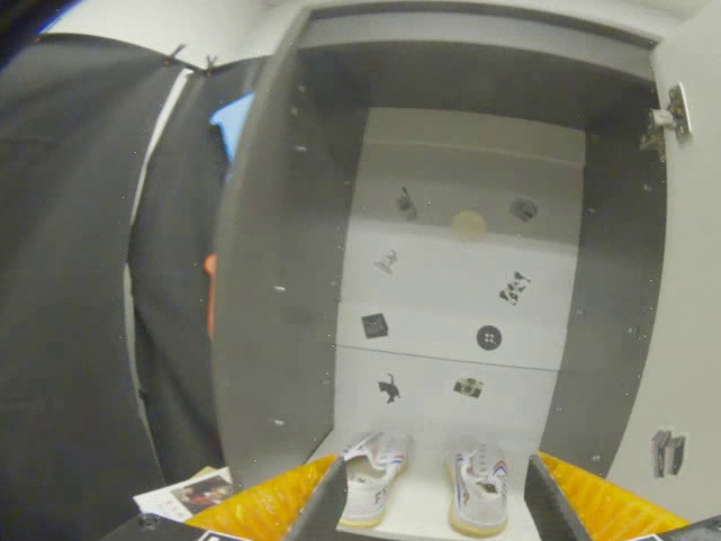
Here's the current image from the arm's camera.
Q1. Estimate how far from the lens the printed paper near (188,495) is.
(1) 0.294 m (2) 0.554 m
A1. (2)

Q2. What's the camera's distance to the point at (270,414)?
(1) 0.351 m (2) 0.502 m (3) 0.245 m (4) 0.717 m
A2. (1)

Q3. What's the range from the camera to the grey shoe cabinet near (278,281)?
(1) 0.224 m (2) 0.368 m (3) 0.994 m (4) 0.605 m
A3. (2)

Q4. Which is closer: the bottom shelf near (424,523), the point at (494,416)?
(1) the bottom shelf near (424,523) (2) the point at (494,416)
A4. (1)

